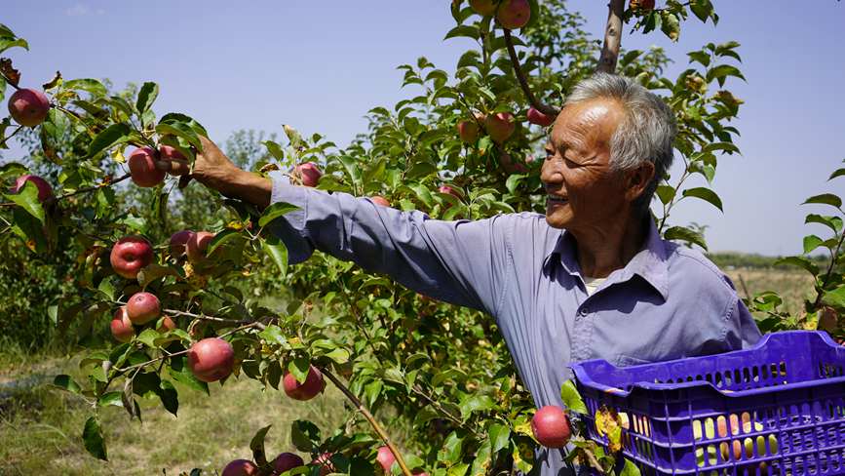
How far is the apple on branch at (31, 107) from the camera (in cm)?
123.9
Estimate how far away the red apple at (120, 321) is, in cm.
134.7
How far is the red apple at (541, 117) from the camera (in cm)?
215.4
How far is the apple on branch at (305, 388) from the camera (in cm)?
141.4
